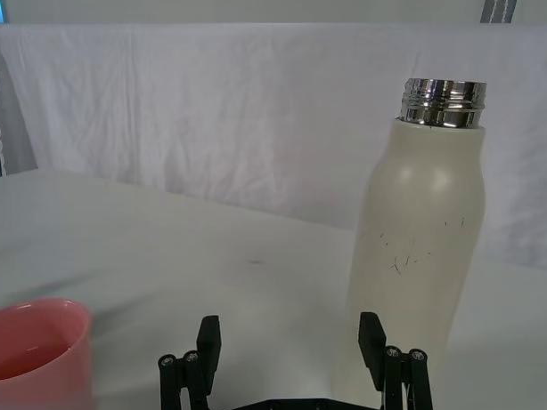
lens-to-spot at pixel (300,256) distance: 18.5 in
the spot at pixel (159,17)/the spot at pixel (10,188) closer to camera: The spot at pixel (10,188)
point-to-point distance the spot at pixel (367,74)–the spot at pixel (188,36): 13.0 in
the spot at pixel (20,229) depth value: 20.2 in
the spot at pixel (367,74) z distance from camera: 21.1 in
